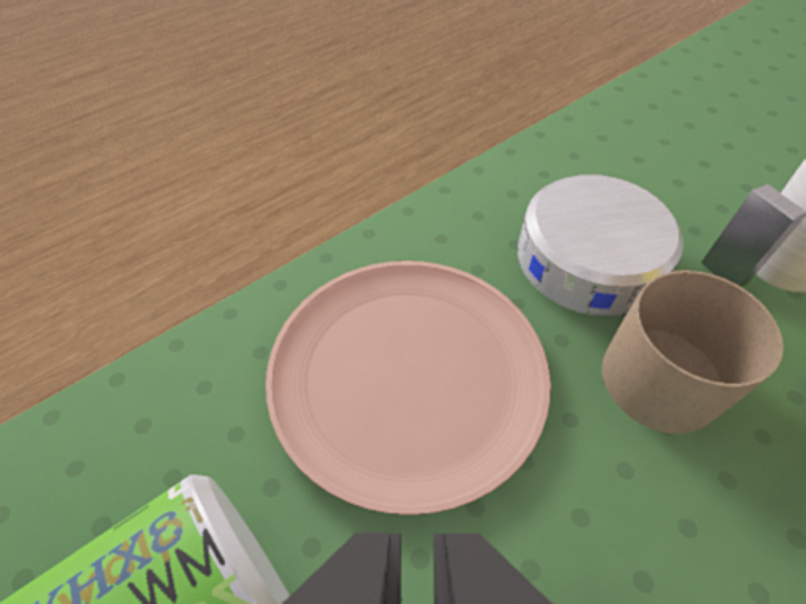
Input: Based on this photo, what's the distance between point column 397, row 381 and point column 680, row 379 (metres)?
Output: 0.127
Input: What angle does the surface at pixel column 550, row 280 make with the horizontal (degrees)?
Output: 90
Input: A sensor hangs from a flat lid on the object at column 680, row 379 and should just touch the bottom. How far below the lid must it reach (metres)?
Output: 0.047
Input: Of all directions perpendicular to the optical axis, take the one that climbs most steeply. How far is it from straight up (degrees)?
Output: 54
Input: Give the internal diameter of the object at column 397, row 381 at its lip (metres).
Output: 0.135
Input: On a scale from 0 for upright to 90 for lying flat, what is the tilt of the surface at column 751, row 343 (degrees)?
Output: 1
